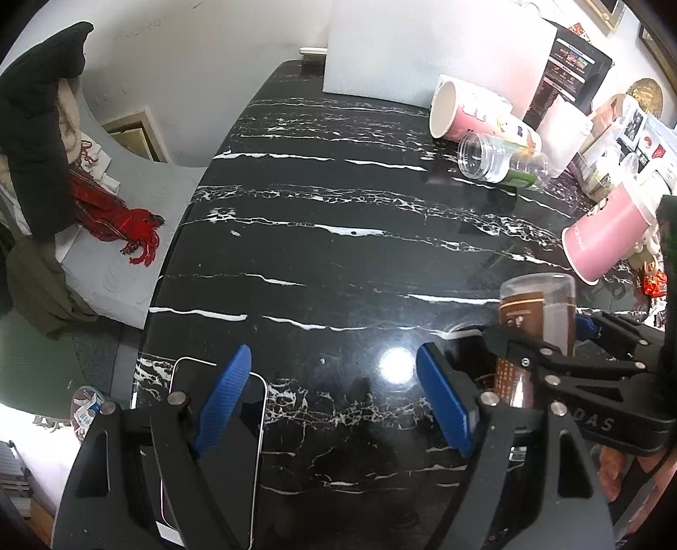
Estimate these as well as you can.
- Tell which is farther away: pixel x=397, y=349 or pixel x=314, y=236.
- Pixel x=314, y=236
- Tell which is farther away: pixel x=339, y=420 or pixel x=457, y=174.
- Pixel x=457, y=174
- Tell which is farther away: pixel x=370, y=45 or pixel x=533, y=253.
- Pixel x=370, y=45
